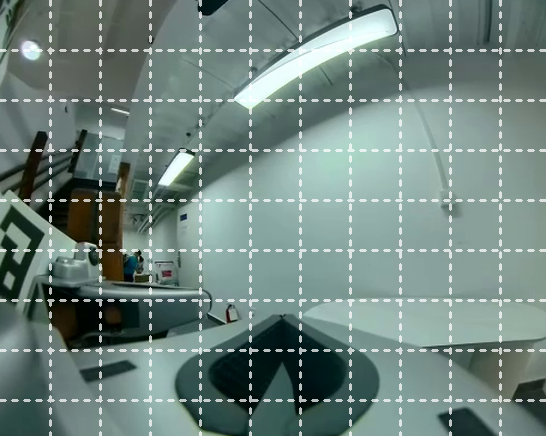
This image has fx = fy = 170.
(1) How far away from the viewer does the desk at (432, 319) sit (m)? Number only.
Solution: 0.45
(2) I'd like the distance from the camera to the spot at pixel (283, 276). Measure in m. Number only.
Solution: 1.42
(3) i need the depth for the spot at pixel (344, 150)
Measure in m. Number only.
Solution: 1.16
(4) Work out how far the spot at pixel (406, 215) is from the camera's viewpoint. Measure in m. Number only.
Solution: 0.83
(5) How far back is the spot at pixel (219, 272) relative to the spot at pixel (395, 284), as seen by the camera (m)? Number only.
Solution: 1.35
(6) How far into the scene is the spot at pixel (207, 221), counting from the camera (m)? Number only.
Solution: 2.54
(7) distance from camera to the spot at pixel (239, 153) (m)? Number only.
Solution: 2.11
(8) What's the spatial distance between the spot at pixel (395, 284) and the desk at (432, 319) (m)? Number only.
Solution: 0.38
